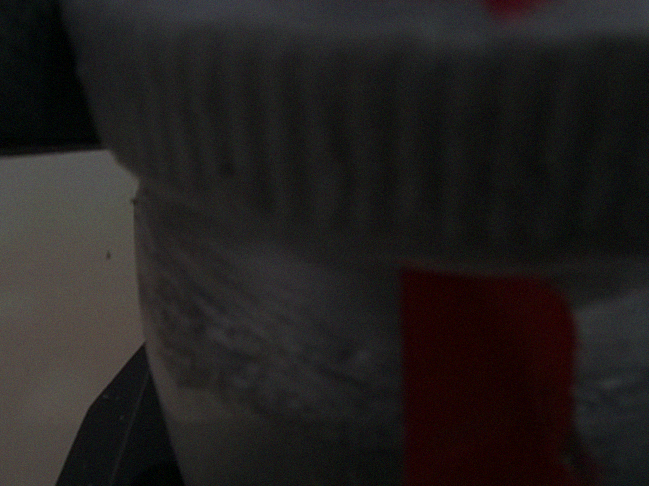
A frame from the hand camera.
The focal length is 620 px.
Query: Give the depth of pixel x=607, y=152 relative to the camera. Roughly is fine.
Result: Roughly 49 millimeters.
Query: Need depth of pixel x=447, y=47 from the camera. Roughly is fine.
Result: Roughly 46 millimeters.
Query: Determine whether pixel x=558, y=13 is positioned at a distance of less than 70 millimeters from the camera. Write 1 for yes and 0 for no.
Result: 1
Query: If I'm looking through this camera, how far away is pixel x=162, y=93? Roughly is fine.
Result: I'd say 53 millimeters.
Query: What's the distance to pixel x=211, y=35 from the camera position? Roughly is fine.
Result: It's 48 millimeters away.
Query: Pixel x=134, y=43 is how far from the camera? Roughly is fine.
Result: I'd say 52 millimeters.
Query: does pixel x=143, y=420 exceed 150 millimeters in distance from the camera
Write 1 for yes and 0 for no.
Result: 0
